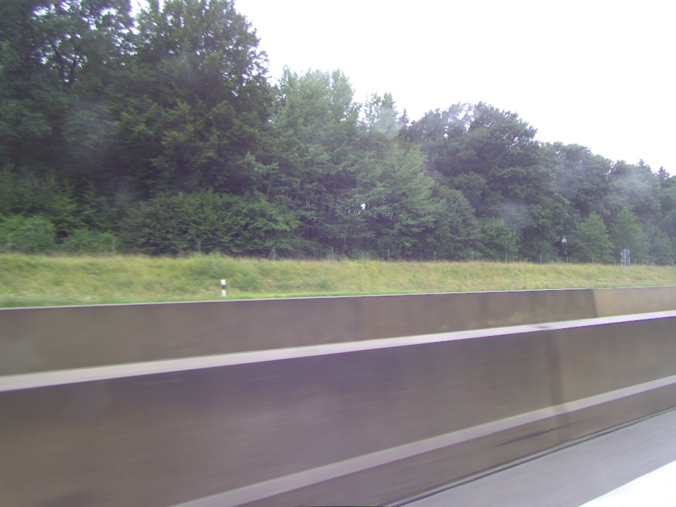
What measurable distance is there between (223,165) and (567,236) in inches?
2234

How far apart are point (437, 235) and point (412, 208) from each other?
4.83 meters

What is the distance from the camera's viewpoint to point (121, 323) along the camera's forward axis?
14.8 feet

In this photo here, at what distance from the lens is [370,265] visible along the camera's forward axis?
32666 mm

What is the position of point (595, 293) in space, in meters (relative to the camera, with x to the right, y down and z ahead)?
(5.72, 0.86, 9.10)

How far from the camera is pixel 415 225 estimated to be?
46951 millimetres

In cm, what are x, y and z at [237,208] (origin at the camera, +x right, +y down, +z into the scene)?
(-910, -386, 3792)

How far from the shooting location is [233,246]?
3724cm

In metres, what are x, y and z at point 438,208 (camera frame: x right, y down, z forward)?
(12.07, -5.18, 49.69)

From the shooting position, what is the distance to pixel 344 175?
46.5 m

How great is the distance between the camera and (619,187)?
75.9 m

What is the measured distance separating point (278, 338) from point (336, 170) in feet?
132

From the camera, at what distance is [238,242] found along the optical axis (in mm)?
37700

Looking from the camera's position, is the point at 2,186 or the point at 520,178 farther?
the point at 520,178

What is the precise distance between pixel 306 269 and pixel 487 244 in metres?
35.7

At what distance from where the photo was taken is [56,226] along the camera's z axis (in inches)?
1354

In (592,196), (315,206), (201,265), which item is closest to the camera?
(201,265)

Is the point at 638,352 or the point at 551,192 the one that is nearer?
the point at 638,352

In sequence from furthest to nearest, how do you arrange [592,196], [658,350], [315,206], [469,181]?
1. [592,196]
2. [469,181]
3. [315,206]
4. [658,350]

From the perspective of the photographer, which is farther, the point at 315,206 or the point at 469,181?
the point at 469,181

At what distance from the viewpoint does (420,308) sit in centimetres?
656

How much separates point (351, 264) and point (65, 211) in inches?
951

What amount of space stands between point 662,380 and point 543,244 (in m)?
66.2
